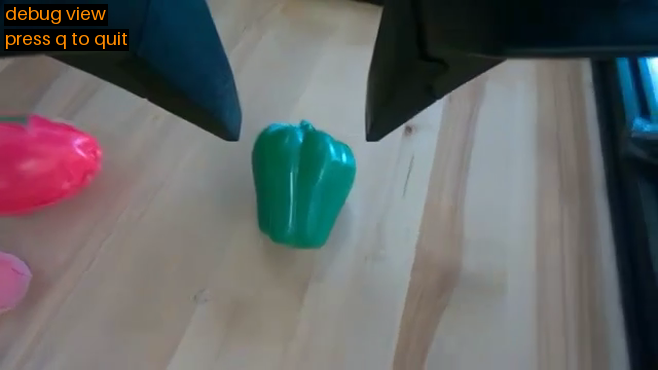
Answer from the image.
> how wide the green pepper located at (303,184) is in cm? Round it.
Probably around 4 cm.
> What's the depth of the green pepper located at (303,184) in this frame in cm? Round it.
The camera is 14 cm from the green pepper located at (303,184).
